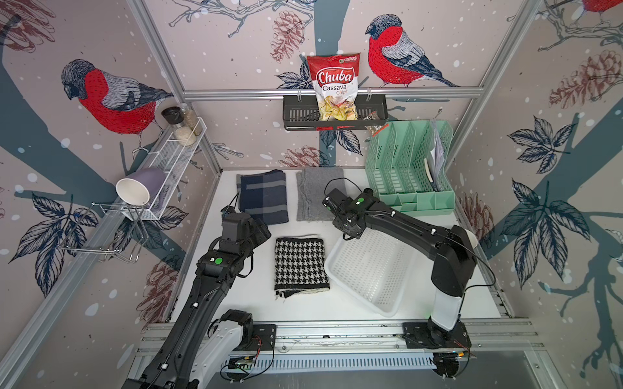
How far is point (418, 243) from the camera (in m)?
0.51
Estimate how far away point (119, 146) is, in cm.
69.4
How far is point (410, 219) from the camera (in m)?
0.54
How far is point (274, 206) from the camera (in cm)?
106.1
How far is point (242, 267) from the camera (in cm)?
56.4
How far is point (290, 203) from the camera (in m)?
1.08
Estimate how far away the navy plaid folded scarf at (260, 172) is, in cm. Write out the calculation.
Endpoints: (237, 173), (284, 170)
Real size ≈ 22.9 cm
Size in pixels = sqrt((284 - 237)^2 + (173 - 170)^2) = 47 px
Focal length ≈ 240 px
Distance from the camera = focal length * real size / size in pixels = 240 * 22.9 / 47 = 116.9 cm
